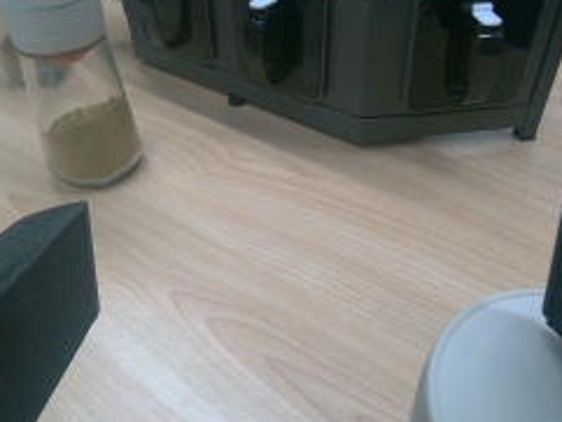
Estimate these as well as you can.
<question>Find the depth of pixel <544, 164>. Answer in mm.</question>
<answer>360 mm</answer>
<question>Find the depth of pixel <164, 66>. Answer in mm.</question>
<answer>471 mm</answer>
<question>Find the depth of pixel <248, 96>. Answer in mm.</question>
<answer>420 mm</answer>
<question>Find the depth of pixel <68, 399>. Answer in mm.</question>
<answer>232 mm</answer>
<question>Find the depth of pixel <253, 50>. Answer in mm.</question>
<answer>342 mm</answer>
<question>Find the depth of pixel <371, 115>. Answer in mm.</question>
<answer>350 mm</answer>
